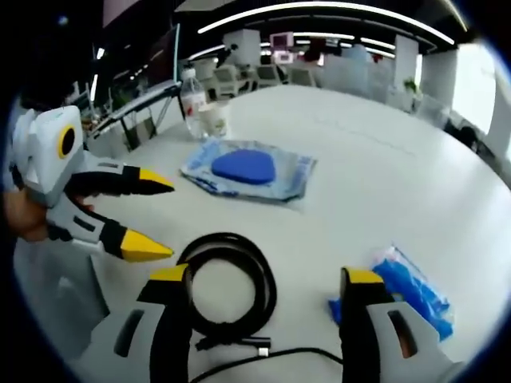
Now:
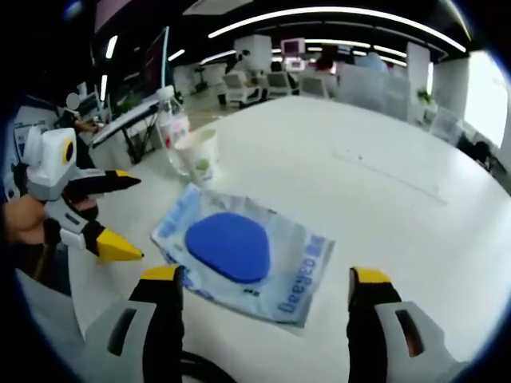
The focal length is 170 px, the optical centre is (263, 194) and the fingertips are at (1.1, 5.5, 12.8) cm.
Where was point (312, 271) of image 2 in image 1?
[305, 171]
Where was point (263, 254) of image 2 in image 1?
[270, 166]
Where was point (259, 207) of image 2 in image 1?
[264, 145]
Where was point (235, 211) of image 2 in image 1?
[247, 148]
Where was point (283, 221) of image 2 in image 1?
[281, 151]
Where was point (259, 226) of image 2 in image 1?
[265, 153]
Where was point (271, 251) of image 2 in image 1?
[275, 165]
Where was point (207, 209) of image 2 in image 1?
[225, 150]
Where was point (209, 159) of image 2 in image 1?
[225, 120]
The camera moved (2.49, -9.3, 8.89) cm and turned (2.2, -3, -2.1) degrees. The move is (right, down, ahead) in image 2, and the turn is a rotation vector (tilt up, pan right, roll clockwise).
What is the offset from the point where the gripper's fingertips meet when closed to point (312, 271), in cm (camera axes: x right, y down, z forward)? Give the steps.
Same point in image 1: (305, 171)
Lens distortion: too large to triangulate
Depth ≈ 14.0 cm
Right of the camera ≈ 4.6 cm
Down from the camera ≈ 7.0 cm
From the fingertips = (right, down, depth) - fingertips = (4.6, 7.0, 14.0) - (1.1, 5.5, 12.8) = (3.5, 1.5, 1.2) cm
Between the fingers? maybe
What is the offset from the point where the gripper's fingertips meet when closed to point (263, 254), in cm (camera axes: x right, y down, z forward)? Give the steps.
Same point in image 1: (270, 166)
Lens distortion: small
Without the rotation = (270, 166) rotated by (-2.2, 3, 2.1) degrees = (280, 173)
Parallax in y = 173 - 254 = -81 px
Pixels from centre = 173 - 194 = -21 px
Depth = (focal length × move down - pixels from centre × move ahead) / parallax = (170 × (-9.3) - (-21) × 8.89) / (-81) = (-1581 - (-186.69)) / (-81) = -1394.31 / (-81) = 17.2 cm
Right of the camera ≈ 0.1 cm
Down from the camera ≈ 6.4 cm
From the fingertips = (right, down, depth) - fingertips = (0.1, 6.4, 17.2) - (1.1, 5.5, 12.8) = (-1.0, 0.9, 4.4) cm
Between the fingers? no
